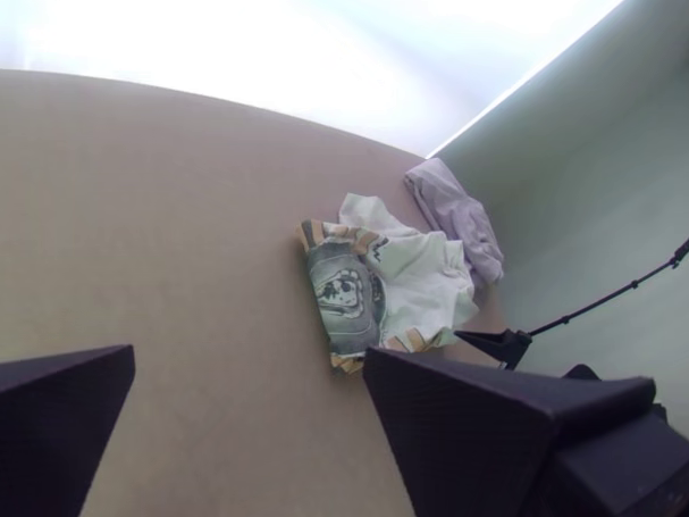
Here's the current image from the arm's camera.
Farther one, the surface at 476,148 or the surface at 324,8? Answer in a sentence. -> Given the surface at 476,148 and the surface at 324,8, the farther one from the lens is the surface at 476,148.
Which lies at the greater depth: the surface at 77,332 or the surface at 328,472? Answer in a sentence. -> Between the surface at 77,332 and the surface at 328,472, the one lying at greater depth is the surface at 328,472.
From this vantage point, how far off is the surface at 229,265 in mm? Answer in a sentence. -> The distance from the camera to the surface at 229,265 is 431 mm.
Need the farther of the surface at 325,213 and the surface at 274,391 from the camera. Answer in a sentence. -> Between the surface at 325,213 and the surface at 274,391, the greater distance from the camera belongs to the surface at 325,213.
